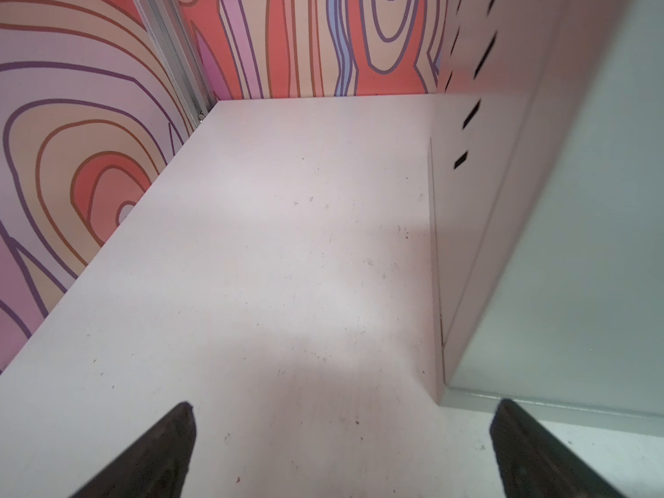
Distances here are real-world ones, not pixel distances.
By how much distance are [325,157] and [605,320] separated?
261 mm

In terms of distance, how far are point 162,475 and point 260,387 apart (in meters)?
0.093

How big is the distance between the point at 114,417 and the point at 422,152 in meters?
0.299

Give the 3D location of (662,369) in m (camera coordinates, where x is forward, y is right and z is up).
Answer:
(0.095, 0.110, -0.037)

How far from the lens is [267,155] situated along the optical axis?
1.050 ft

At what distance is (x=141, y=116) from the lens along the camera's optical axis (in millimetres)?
374

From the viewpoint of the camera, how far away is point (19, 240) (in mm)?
263

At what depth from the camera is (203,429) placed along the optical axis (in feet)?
0.534

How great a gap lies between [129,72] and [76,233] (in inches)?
7.23

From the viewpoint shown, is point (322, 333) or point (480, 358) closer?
point (480, 358)

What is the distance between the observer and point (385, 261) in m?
0.215

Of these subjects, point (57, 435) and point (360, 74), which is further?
point (360, 74)

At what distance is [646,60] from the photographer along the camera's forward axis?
0.039 meters

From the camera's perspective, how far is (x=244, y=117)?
380 millimetres

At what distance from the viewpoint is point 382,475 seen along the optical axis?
13.9cm

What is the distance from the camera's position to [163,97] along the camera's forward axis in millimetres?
406

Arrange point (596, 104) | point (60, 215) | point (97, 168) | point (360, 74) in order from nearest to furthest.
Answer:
point (596, 104), point (60, 215), point (97, 168), point (360, 74)

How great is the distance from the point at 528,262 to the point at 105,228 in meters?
0.397

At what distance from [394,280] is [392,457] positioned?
0.316 ft

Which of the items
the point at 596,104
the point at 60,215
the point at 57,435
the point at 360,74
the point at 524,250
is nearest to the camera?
the point at 596,104

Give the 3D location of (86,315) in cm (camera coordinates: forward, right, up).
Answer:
(22.0, -17.5, -4.5)

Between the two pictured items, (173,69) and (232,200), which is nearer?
(232,200)

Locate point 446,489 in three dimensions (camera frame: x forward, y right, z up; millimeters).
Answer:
(133, 52, -101)
